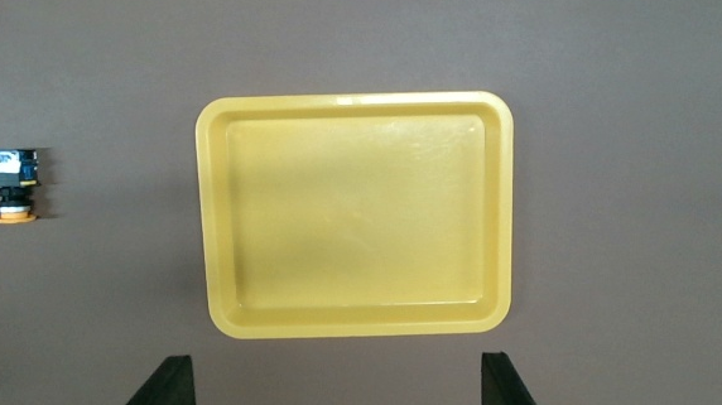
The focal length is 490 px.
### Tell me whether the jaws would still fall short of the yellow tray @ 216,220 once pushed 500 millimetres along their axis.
no

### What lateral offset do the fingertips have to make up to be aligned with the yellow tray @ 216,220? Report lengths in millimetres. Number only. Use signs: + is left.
151

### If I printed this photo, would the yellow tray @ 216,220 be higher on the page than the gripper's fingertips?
yes

